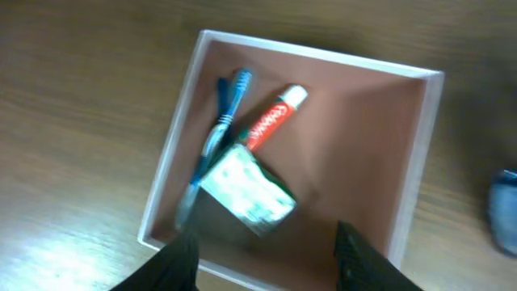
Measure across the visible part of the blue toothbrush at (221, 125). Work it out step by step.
Real span ≈ 18.5 cm
Opposite edges: (176, 227), (247, 69)
Span in the image = √((247 - 176)² + (227 - 69)²) = 173 px
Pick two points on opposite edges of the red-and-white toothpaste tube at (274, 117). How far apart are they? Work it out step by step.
Real span ≈ 2.1 cm
Opposite edges: (267, 110), (281, 123)
Span in the image = √((281 - 267)² + (123 - 110)²) = 19 px
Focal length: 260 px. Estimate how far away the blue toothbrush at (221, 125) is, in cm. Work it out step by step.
Depth = focal length · real span / span in the image = 260 · 18.5 / 173 = 27.8 cm
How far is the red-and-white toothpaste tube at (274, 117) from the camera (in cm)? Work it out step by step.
Depth = focal length · real span / span in the image = 260 · 2.1 / 19 = 28.7 cm
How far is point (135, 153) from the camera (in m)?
0.330
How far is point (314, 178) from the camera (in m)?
0.285
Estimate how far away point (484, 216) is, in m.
0.254
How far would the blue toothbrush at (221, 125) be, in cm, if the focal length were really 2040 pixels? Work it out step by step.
Depth = focal length · real span / span in the image = 2040 · 18.5 / 173 = 218.2 cm
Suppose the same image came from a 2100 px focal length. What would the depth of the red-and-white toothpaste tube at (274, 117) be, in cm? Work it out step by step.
Depth = focal length · real span / span in the image = 2100 · 2.1 / 19 = 232.1 cm
